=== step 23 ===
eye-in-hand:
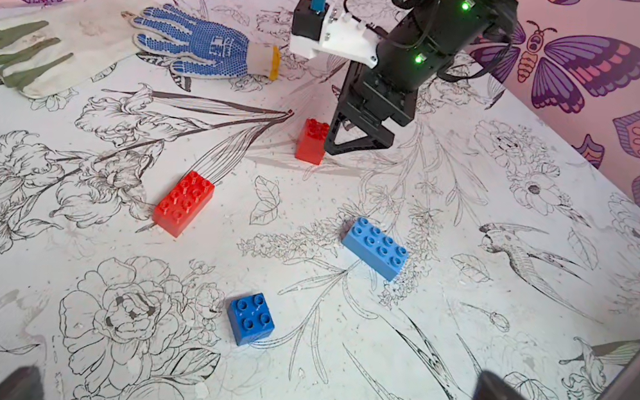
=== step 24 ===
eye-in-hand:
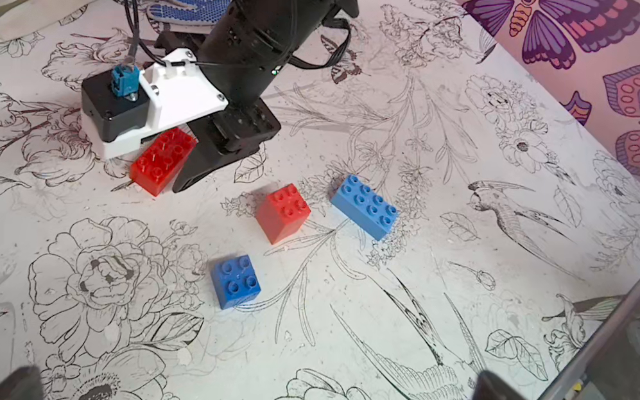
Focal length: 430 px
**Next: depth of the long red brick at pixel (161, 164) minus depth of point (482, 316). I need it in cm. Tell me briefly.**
My estimate is -9.2 cm.

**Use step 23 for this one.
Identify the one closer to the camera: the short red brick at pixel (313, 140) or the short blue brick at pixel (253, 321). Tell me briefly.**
The short blue brick is the nearer one.

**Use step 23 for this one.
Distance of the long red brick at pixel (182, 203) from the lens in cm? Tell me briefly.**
Looks like 42.1 cm.

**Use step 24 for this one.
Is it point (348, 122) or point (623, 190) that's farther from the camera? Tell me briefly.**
I'd go with point (623, 190).

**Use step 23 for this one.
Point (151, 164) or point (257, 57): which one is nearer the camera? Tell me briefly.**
I'd say point (151, 164).

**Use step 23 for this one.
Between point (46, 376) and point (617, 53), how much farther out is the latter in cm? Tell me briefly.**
Looks like 39.6 cm.

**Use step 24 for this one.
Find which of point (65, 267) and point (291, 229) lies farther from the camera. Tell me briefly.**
Point (291, 229) is more distant.

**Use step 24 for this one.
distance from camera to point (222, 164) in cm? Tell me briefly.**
The camera is 33.2 cm from point (222, 164).

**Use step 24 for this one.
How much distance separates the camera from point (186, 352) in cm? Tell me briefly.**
That's 33.8 cm.

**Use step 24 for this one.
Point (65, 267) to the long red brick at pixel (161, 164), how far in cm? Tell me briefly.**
Estimated: 11.2 cm.

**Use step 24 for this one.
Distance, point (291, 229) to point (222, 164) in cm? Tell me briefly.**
About 10.7 cm apart.

